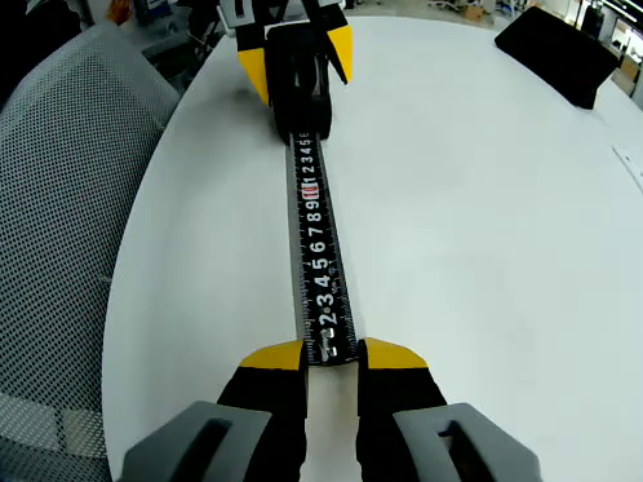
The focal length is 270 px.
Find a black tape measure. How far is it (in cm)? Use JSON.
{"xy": [323, 291], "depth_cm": 13.0}
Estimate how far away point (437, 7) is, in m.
2.989
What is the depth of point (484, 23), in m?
2.721
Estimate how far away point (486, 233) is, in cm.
16.4
